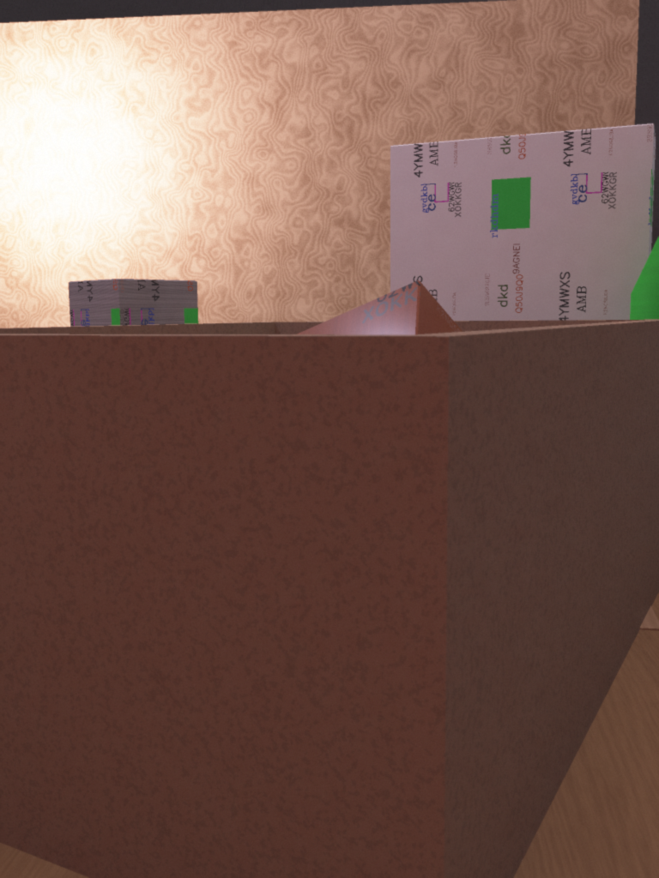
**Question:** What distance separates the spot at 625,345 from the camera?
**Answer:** 39.2 cm

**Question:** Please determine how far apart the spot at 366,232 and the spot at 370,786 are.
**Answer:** 94.1 cm

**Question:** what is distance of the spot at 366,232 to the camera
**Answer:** 109.3 cm

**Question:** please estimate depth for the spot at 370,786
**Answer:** 21.9 cm

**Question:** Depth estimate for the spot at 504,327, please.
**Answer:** 58.1 cm

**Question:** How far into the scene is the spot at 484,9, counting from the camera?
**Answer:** 104.2 cm

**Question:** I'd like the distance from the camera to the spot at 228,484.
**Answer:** 22.8 cm

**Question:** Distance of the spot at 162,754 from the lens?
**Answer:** 25.2 cm

